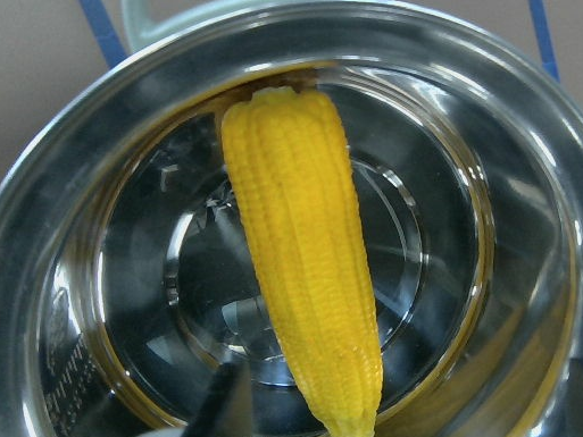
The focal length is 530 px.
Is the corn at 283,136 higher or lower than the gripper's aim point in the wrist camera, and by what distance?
up: 7.1cm

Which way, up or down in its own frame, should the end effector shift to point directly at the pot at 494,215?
up

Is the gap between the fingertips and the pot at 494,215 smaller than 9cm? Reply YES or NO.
NO

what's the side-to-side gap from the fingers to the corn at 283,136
left: 4.3cm

